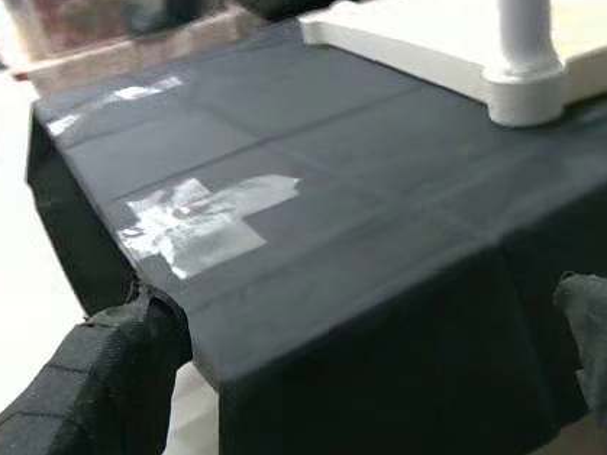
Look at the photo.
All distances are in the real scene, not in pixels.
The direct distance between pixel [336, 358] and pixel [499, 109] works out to 24 centimetres.
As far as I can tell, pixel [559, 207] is 30 centimetres from the camera.
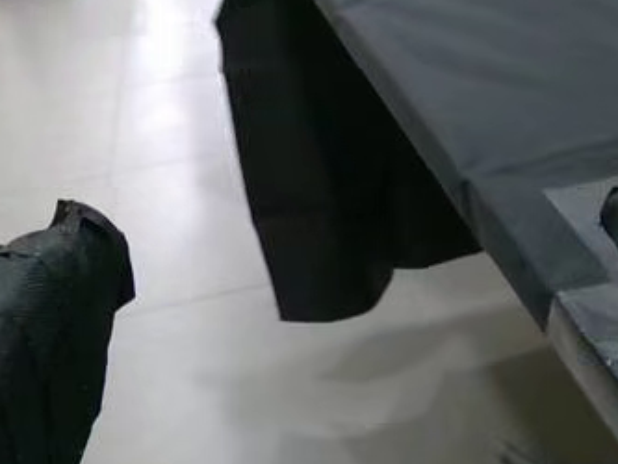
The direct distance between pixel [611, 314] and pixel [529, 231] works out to 4 centimetres.
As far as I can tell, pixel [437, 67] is 34 centimetres from the camera.
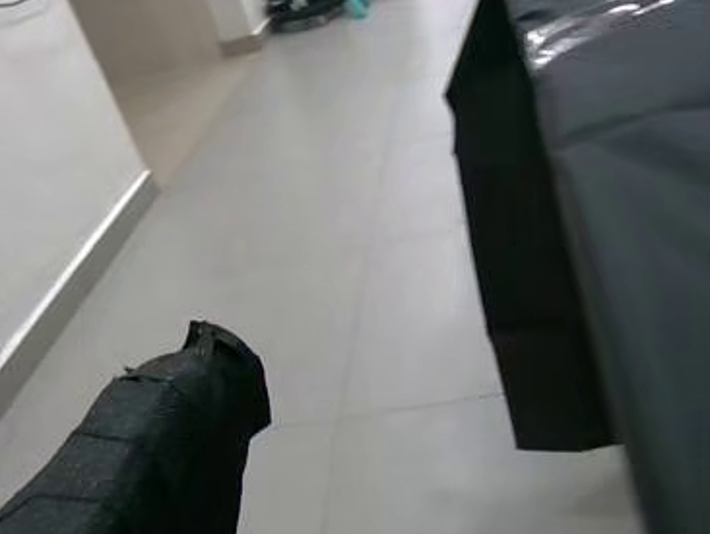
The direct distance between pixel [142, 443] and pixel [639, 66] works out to 28 centimetres.
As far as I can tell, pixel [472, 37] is 59 centimetres from the camera.
